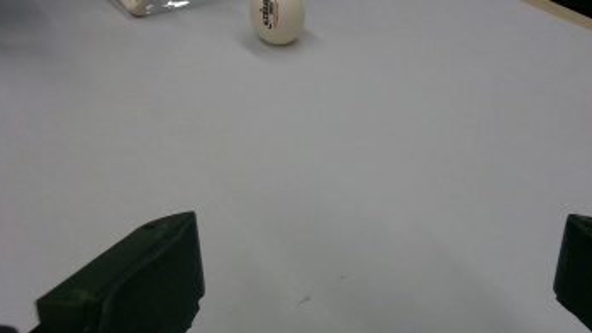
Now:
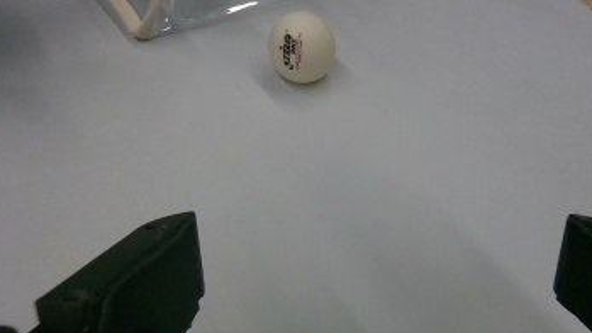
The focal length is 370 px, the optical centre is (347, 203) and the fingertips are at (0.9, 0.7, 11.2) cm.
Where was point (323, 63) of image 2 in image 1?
[295, 25]
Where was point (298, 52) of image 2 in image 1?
[275, 12]
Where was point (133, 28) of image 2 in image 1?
[129, 6]
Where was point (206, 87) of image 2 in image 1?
[197, 48]
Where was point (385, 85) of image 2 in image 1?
[348, 47]
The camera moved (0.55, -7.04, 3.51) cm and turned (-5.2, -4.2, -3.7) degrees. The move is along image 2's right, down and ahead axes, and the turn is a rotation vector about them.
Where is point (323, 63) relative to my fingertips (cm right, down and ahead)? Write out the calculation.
Same point in image 1: (295, 25)
Lens distortion: small
Corrected for the turn = (295, 25) rotated by (5.2, 4.2, 3.7) degrees = (334, -19)
Disparity in y = -19 - 63 = -82 px
Pixels from centre = -19 - 203 = -222 px
Depth = (focal length × move down - pixels from centre × move ahead) / disparity = (370 × (-7.04) - (-222) × 3.51) / (-82) = (-2604.8 - (-779.22)) / (-82) = -1825.58 / (-82) = 22.3 cm
Right of the camera = (x - centre x) × depth / focal length = (323 - 347) × 22.3 / 370 = -1.4 cm
Down from the camera = (y - centre y) × depth / focal length = (63 - 203) × 22.3 / 370 = -8.4 cm
Offset = (right, down, depth) - fingertips = (-1.4, -8.4, 22.3) - (0.9, 0.7, 11.2) = (-2.3, -9.1, 11.1) cm
Is that point where the fingertips would close? no
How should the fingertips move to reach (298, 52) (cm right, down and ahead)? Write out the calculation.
Same point in image 1: (275, 12)
Lens distortion: small
Corrected for the turn = (275, 12) rotated by (5.2, 4.2, 3.7) degrees = (314, -34)
Disparity in y = -34 - 52 = -86 px
Pixels from centre = -34 - 203 = -237 px
Depth = (focal length × move down - pixels from centre × move ahead) / disparity = (370 × (-7.04) - (-237) × 3.51) / (-86) = (-2604.8 - (-831.87)) / (-86) = -1772.93 / (-86) = 20.6 cm
Right of the camera = (x - centre x) × depth / focal length = (298 - 347) × 20.6 / 370 = -2.7 cm
Down from the camera = (y - centre y) × depth / focal length = (52 - 203) × 20.6 / 370 = -8.4 cm
Offset = (right, down, depth) - fingertips = (-2.7, -8.4, 20.6) - (0.9, 0.7, 11.2) = (-3.6, -9.1, 9.4) cm
Is that point where the fingertips would close? no
